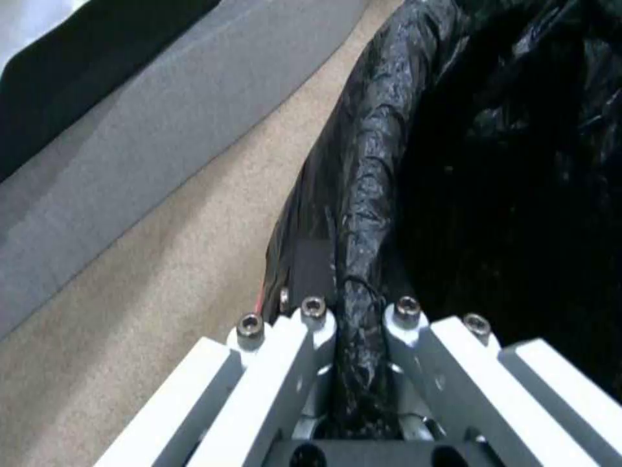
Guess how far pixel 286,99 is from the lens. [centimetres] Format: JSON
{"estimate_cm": 68.7}
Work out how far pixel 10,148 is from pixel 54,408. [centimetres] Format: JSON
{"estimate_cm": 25.2}
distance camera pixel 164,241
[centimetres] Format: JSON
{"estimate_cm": 51.9}
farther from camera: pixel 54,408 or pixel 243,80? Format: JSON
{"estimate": "pixel 243,80"}
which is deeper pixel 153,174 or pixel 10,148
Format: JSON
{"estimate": "pixel 153,174"}
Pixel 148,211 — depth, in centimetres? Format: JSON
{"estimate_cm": 53.5}
